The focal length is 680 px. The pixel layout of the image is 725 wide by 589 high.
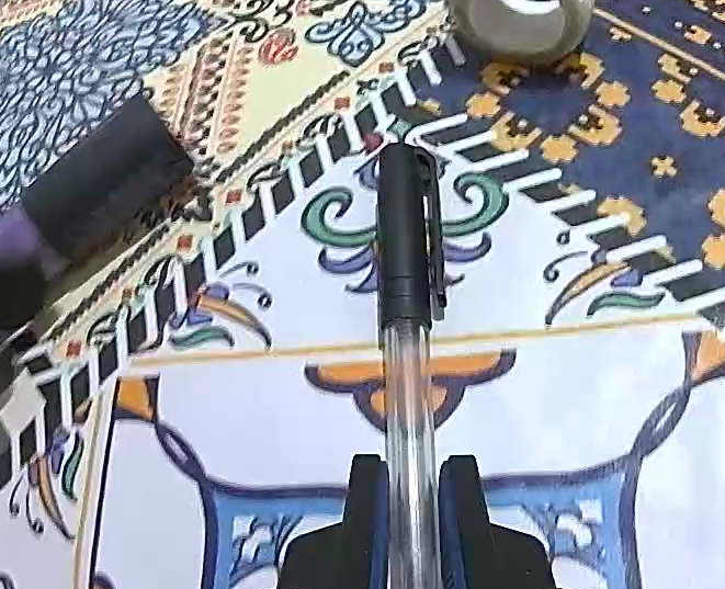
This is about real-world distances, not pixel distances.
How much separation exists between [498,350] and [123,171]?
100mm

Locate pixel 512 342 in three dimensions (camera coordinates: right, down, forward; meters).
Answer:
(0.031, 0.010, 0.137)

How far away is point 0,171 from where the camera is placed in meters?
0.205

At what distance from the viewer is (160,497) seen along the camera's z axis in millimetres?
136

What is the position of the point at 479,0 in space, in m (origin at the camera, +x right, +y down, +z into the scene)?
(0.029, -0.075, 0.160)

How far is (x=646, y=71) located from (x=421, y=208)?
0.077 m

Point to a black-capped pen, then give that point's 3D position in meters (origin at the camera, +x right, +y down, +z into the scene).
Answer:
[408, 286], at (0.010, -0.002, 0.143)

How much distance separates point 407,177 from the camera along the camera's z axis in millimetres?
155

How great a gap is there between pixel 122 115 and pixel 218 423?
8.1cm

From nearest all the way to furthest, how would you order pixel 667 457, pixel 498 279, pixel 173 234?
pixel 667 457 < pixel 498 279 < pixel 173 234

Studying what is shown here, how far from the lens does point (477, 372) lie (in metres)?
0.135

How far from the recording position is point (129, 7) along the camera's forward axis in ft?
0.775

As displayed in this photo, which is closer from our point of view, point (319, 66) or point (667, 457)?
point (667, 457)

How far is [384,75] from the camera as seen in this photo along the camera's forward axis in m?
0.183

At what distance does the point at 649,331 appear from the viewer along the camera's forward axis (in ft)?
0.429

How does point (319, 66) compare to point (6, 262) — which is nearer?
point (6, 262)

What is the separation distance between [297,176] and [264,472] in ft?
0.249

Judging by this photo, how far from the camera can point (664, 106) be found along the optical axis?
158 mm
